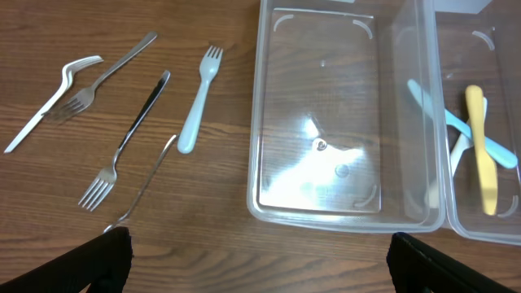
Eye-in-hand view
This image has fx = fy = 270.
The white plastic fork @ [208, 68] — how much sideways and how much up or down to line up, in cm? left by 7.4 cm / up by 0.9 cm
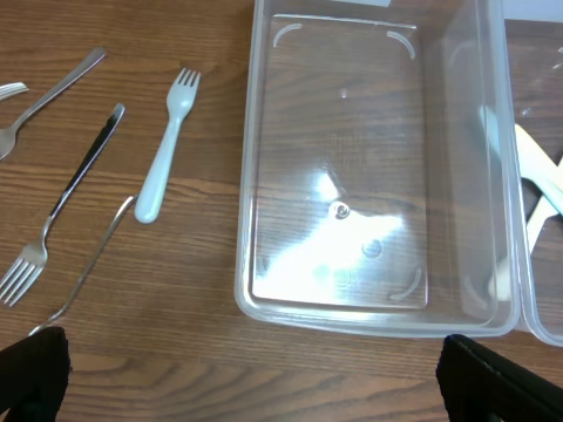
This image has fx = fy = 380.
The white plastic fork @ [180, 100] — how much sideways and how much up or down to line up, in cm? left by 7.4 cm / up by 0.8 cm
